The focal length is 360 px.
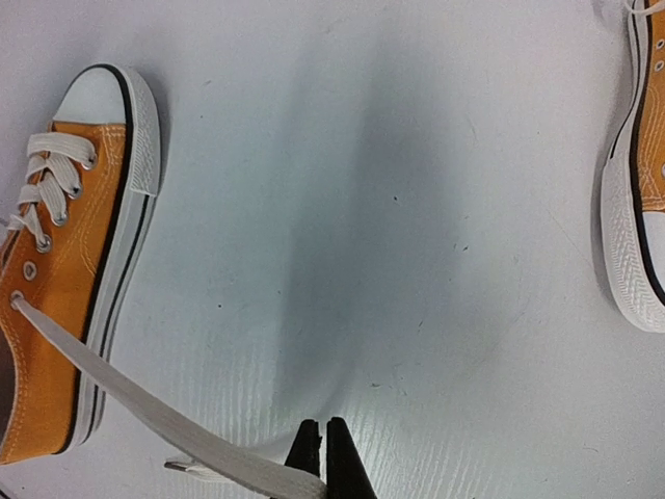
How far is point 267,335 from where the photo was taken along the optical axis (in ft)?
0.57

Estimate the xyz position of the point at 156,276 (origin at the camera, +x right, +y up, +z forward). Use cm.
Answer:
(-9.5, -1.5, 18.7)

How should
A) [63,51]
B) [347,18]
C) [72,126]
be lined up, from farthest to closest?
[63,51] > [347,18] > [72,126]

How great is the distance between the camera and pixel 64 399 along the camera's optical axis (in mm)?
146

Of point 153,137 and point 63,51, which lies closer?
point 153,137

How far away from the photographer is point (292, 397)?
0.17 m

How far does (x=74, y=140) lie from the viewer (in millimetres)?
150

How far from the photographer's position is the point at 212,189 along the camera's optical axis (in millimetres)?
188

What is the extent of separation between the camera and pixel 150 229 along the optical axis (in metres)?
0.19

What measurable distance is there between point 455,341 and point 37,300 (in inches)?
8.22

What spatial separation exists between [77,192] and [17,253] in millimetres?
46

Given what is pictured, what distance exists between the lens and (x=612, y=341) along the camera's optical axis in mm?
145

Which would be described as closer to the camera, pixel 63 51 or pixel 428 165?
pixel 428 165

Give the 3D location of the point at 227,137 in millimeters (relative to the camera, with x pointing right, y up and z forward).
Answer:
(-55, 63, 191)

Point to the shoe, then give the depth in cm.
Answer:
(57, 281), 14.8 cm

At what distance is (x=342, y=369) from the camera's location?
16.6 cm

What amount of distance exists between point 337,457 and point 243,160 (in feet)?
0.52
